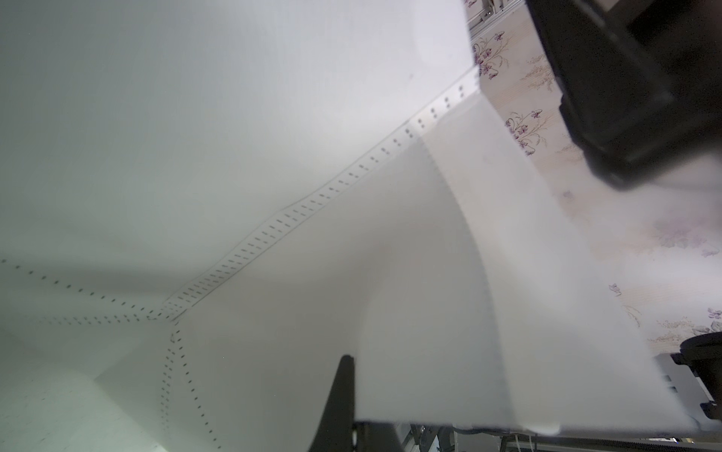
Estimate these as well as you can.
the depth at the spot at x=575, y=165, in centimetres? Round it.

approx. 65 cm

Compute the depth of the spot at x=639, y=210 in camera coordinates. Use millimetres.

approx. 591 mm

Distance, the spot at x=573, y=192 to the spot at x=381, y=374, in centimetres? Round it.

approx. 80 cm

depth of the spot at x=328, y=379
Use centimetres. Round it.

approx. 11 cm

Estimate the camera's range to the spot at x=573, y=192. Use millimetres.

approx. 654 mm

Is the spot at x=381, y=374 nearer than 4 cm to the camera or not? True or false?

false

